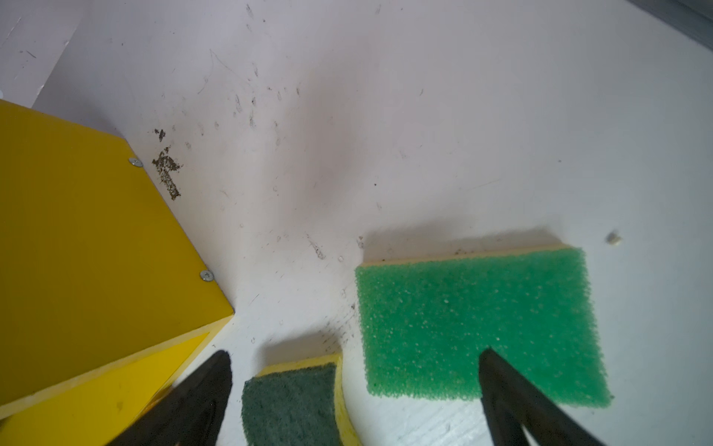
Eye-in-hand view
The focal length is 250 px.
**State the lateral offset of the green-topped sponge with respect to the gripper tips. Report lengths in inches.**
2.6 inches right

**From the fingertips, how far forward (along the gripper axis) is the green-topped sponge, in inches?**
about 1.3 inches

